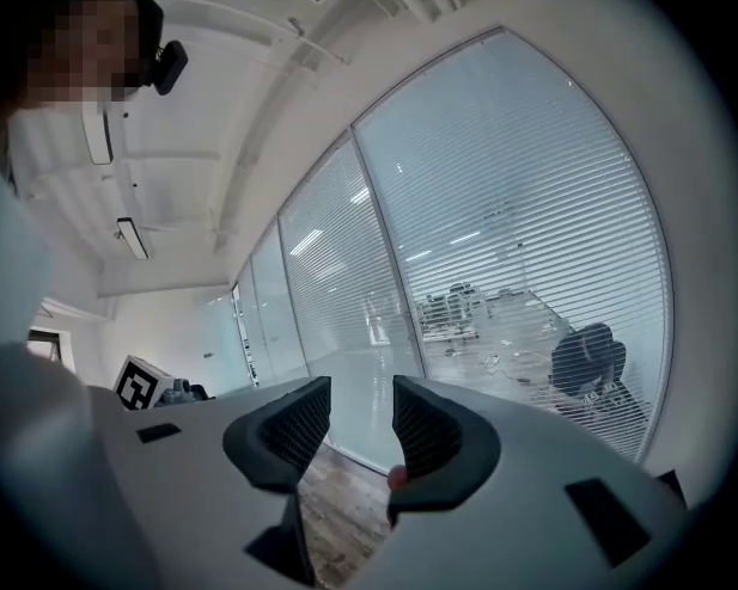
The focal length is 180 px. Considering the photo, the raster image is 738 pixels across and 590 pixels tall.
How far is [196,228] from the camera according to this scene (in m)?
2.609

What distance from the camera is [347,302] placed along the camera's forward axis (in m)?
1.114

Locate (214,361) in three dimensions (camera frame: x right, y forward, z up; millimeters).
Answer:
(-3180, 2935, -1422)

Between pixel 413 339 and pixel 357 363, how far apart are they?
465 mm

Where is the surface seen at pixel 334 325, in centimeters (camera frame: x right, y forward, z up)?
(-23.9, 122.5, -21.2)

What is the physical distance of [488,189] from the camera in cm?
55.9

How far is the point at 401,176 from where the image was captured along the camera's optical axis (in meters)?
0.777

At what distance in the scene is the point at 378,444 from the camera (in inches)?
42.77

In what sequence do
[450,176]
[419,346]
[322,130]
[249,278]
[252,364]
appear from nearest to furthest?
[450,176], [419,346], [322,130], [249,278], [252,364]

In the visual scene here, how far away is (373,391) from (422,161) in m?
1.279

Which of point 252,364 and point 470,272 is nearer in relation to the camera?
point 470,272

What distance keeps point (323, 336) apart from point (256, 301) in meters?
1.667

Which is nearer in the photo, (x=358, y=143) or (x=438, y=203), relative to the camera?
(x=438, y=203)

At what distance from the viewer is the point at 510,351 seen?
23.23 inches

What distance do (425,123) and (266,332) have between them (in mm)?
2686

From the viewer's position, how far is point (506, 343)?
0.598m

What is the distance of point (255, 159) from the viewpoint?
1888 mm
